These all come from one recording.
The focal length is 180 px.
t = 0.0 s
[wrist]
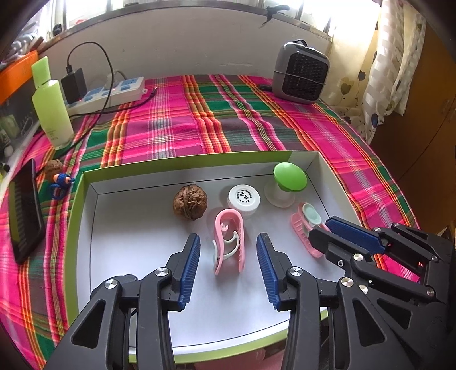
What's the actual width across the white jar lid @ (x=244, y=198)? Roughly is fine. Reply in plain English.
Roughly 0.03 m.
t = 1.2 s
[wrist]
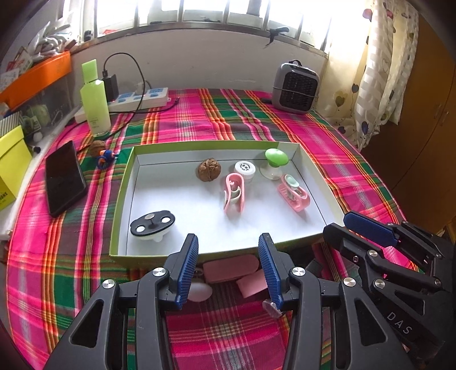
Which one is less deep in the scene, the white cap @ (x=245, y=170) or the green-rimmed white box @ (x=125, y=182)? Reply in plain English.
The green-rimmed white box, it seems.
